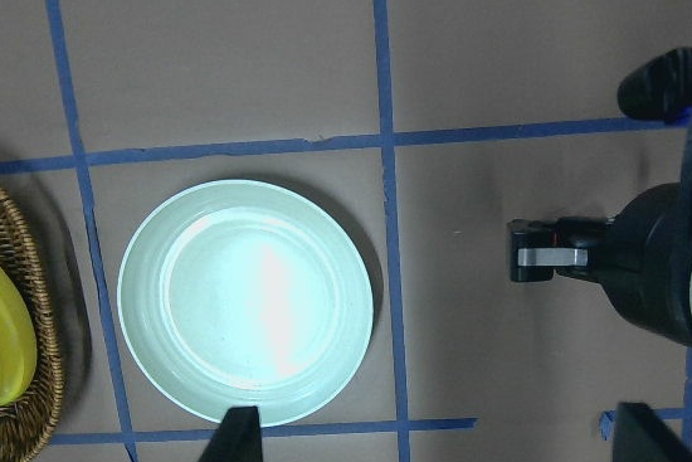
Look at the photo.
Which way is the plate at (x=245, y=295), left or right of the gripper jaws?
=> left
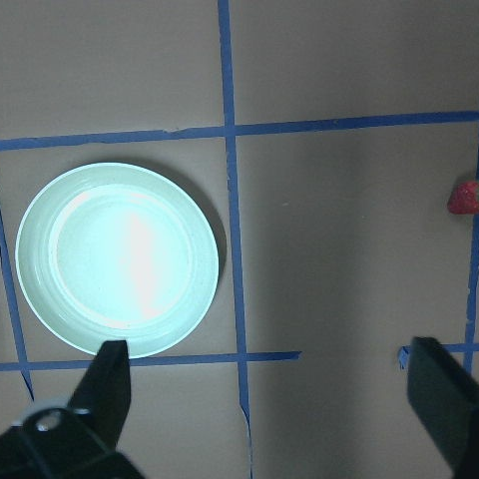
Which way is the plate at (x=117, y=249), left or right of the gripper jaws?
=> left
